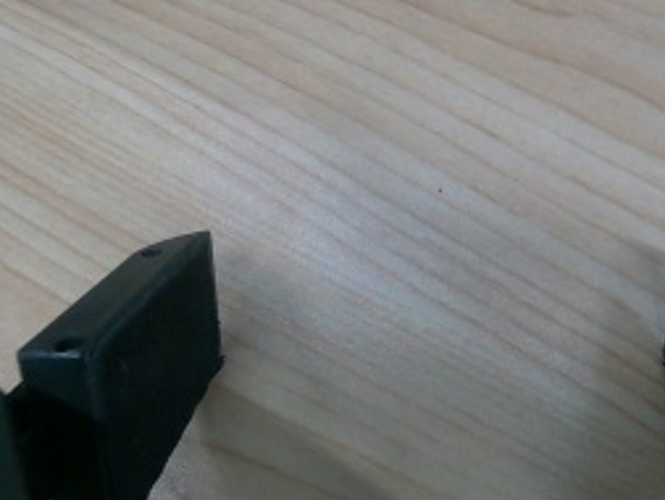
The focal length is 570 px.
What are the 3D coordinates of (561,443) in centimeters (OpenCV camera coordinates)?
(3.8, 3.2, 9.2)

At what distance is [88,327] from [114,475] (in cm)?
1.6

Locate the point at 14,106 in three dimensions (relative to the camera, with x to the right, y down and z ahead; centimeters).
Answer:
(-7.1, -3.2, 13.4)

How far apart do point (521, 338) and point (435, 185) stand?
3.5 centimetres

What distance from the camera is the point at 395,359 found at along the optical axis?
0.331 feet

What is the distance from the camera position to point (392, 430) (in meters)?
0.095

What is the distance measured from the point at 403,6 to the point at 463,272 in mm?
73

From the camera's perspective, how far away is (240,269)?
11.1cm

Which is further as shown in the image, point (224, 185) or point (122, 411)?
point (224, 185)

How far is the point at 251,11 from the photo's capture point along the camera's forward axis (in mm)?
143

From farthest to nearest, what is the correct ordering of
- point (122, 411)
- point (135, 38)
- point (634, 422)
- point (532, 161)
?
point (135, 38)
point (532, 161)
point (634, 422)
point (122, 411)

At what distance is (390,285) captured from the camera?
0.107 m

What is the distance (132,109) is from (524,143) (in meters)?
0.087

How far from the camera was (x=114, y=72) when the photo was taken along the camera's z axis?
13.7 cm

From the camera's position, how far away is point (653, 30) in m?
0.131

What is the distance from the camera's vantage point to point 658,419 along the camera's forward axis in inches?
3.62

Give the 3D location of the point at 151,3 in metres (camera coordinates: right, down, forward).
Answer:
(-0.045, -0.062, 0.147)

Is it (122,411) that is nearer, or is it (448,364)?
(122,411)

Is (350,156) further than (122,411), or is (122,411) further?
(350,156)

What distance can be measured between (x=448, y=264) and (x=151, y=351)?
5.8 cm

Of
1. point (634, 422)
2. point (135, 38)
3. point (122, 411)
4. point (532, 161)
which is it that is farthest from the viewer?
point (135, 38)

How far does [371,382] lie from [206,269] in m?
0.035

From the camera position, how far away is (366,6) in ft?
0.463
